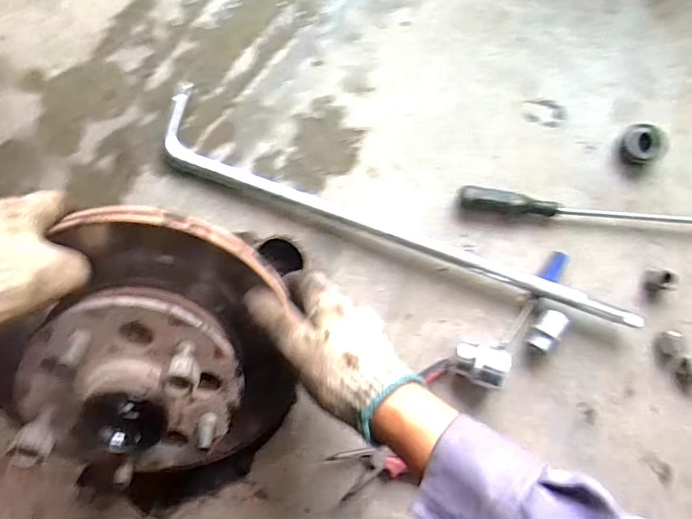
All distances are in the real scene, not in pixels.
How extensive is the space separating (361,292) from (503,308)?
14.4cm

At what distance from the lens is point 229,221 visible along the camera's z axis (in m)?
0.51

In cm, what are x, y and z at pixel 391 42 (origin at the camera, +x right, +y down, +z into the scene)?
(4.8, -23.4, 54.4)

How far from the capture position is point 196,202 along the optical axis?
0.51 m

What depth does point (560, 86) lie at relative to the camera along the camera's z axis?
553mm

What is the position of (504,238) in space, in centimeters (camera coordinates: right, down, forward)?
(16.0, -2.1, 51.3)

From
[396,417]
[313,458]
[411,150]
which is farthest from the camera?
[411,150]

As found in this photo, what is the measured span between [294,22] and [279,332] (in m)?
0.36

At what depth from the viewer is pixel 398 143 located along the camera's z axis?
53.1 centimetres

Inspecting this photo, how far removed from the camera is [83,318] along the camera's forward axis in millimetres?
335

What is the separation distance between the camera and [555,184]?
527 mm

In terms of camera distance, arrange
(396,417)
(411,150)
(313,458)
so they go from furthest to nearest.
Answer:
(411,150), (313,458), (396,417)

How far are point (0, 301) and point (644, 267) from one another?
55.6 cm

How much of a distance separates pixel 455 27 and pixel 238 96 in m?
0.25

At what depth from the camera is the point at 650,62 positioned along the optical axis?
56.2cm

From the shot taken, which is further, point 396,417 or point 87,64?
point 87,64

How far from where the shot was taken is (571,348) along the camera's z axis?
0.51 meters

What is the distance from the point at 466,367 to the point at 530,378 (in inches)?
3.35

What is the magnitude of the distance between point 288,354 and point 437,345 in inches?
7.91

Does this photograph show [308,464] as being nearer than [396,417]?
No

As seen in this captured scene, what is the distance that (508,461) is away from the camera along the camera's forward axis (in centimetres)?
29.7

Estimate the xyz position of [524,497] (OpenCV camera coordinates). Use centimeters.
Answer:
(9.8, 13.1, 28.0)
